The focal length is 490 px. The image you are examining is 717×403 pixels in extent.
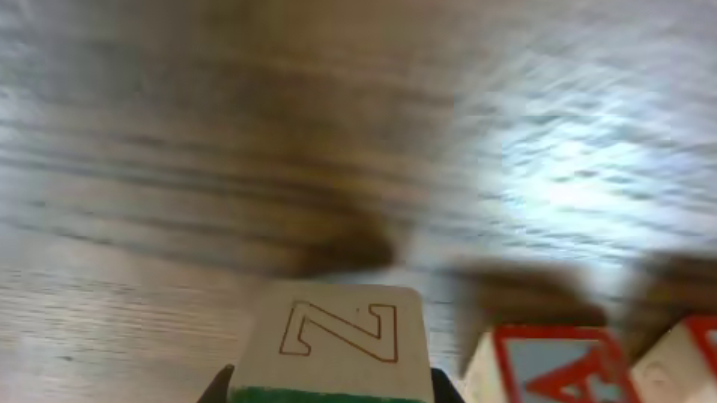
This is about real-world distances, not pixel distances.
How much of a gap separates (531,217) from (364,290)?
3.4cm

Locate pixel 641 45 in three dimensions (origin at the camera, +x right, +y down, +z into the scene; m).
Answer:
(0.038, -0.021, 0.069)

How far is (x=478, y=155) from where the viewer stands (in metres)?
0.08

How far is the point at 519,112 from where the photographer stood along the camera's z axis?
76mm

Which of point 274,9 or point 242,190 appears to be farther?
point 242,190

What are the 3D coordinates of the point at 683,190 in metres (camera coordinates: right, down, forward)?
(0.056, -0.002, 0.088)

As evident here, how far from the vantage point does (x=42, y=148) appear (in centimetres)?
7.7

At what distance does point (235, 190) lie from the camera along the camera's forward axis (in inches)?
3.34

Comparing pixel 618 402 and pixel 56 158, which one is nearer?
pixel 56 158

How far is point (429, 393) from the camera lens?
0.07m

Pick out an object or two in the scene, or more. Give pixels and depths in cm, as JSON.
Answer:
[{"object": "faces", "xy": [559, 390], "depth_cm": 10.4}]

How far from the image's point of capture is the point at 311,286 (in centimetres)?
9.4

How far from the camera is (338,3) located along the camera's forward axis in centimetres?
6.3

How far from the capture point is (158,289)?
104mm

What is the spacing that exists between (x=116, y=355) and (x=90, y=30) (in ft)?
0.30

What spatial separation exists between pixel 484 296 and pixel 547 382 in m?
0.02

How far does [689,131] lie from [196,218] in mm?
84

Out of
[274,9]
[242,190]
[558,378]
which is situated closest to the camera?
[274,9]
